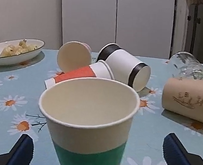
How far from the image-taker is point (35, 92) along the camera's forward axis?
1.093 ft

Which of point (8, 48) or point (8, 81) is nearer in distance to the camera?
point (8, 81)

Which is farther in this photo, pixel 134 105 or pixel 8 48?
pixel 8 48

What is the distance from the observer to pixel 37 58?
0.52 meters

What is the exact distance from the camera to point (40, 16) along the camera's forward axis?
51.72 inches

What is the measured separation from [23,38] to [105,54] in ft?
3.19

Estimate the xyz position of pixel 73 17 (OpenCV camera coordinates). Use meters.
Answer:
(-0.254, -0.590, 1.625)

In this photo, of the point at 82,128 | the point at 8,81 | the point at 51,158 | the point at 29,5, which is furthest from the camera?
the point at 29,5

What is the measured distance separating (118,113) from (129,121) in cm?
3.5

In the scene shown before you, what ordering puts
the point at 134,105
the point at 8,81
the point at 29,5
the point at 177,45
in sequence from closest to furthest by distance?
the point at 134,105
the point at 8,81
the point at 29,5
the point at 177,45

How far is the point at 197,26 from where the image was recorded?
1081 millimetres

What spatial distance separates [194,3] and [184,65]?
1112 millimetres

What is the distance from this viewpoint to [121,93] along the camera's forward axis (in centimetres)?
15.7

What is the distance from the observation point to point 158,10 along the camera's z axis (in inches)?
57.99

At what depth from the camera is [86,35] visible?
5.502ft

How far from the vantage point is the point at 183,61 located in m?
0.32

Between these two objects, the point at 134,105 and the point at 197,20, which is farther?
the point at 197,20

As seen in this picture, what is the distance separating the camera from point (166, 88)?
0.27 m

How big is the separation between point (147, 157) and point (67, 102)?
11.3cm

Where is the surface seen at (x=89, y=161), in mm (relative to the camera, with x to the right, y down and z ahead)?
(-9, 57, 126)

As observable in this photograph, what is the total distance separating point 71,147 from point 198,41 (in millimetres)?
1191

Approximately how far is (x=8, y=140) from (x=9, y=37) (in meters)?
0.96

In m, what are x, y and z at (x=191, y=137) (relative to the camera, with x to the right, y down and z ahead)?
(0.125, 0.074, 0.227)
